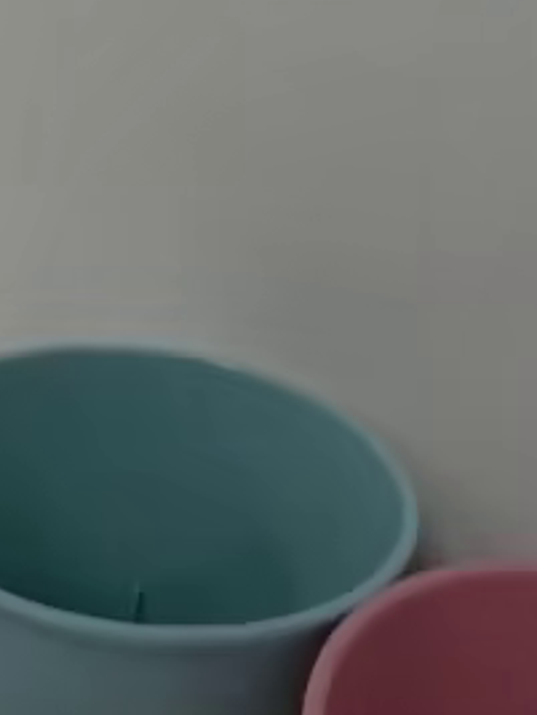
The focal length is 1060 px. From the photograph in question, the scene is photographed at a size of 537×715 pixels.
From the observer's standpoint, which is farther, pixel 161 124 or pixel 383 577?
pixel 161 124

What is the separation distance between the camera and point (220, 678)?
0.265 m

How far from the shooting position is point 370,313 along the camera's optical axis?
1.203ft

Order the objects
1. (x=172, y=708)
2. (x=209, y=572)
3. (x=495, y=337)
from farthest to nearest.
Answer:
(x=209, y=572)
(x=495, y=337)
(x=172, y=708)

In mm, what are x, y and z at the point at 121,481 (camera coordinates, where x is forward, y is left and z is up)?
(412, 57, -47)

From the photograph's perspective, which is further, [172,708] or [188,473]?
[188,473]

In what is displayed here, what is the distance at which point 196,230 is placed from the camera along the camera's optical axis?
401 mm

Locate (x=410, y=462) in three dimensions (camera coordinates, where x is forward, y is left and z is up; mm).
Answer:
(376, -48, -35)

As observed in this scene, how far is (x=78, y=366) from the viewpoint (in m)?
0.395

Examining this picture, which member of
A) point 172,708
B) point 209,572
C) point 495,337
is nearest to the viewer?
point 172,708

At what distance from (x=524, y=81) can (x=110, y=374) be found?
0.185 m

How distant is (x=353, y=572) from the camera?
360 mm

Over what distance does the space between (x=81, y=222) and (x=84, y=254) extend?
1.4 centimetres

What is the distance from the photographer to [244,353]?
1.324 feet

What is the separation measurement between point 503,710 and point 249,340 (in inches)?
6.04

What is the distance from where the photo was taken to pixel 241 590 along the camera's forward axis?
417mm

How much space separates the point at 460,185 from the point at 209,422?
5.26 inches

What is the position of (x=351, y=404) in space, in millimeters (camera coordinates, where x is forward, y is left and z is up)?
(382, -29, -15)

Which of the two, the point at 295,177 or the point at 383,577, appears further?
the point at 295,177

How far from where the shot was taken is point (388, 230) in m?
0.354

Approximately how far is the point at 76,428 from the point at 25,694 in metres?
0.147

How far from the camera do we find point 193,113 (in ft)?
1.268

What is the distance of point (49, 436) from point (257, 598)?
99mm
